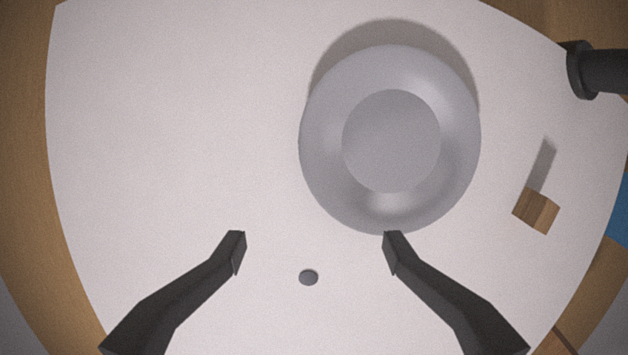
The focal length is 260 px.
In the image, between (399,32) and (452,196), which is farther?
(452,196)

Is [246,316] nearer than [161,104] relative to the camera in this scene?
No

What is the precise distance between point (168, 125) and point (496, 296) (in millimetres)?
515

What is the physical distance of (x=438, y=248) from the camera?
275 mm

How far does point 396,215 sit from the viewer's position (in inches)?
9.71

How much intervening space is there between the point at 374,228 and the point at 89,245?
414 mm

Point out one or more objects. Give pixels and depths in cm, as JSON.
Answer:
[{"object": "coin", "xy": [308, 278], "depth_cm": 28.2}, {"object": "block", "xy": [535, 210], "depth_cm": 22.3}, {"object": "plate", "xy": [389, 140], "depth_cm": 23.4}]

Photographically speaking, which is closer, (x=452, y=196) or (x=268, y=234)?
(x=452, y=196)

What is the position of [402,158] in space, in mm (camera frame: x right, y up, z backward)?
(86, 18, -240)

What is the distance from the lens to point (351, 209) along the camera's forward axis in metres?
0.243

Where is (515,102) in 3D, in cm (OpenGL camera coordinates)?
(23.3, 8.7, -22.4)

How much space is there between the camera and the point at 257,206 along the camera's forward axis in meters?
0.258

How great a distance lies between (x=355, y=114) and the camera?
227 millimetres

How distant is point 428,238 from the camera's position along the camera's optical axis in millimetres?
271

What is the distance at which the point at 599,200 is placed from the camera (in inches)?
10.37

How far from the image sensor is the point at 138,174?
0.247 meters

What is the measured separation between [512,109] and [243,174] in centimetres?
31.0

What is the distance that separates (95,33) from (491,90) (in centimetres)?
46.8
